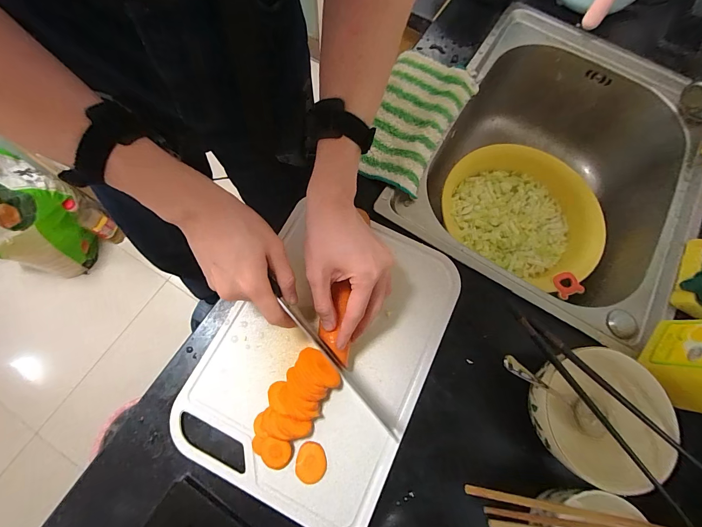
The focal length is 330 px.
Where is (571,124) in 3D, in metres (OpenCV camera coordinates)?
(0.454, -0.286, 0.674)

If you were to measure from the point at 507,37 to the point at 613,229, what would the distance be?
39.0cm

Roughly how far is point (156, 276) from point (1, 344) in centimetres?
59.9

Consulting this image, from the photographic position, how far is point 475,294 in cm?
41.4

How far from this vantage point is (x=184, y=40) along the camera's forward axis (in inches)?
11.77

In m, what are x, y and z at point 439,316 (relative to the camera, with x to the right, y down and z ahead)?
(0.109, 0.065, 0.405)

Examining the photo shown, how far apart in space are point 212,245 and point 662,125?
73.5cm

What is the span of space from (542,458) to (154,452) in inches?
16.42

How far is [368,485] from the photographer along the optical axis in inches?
13.63

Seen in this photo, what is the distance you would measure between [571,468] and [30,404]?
152.4cm

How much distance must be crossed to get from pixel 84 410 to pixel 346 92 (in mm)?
1342

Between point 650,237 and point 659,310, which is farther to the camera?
point 650,237

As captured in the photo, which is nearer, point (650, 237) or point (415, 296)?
point (415, 296)

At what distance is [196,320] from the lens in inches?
44.76

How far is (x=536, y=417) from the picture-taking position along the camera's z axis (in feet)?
1.104

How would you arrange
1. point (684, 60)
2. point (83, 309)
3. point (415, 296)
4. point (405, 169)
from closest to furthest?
1. point (415, 296)
2. point (405, 169)
3. point (684, 60)
4. point (83, 309)

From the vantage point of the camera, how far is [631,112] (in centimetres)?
59.4

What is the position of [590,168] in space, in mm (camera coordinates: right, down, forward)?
(492, -197, 676)

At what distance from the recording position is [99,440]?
0.816 metres

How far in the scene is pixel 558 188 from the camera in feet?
2.066

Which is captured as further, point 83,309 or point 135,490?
point 83,309

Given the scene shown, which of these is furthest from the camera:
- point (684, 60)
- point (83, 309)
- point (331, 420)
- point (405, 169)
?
point (83, 309)

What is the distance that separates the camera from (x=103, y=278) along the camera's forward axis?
4.106 ft
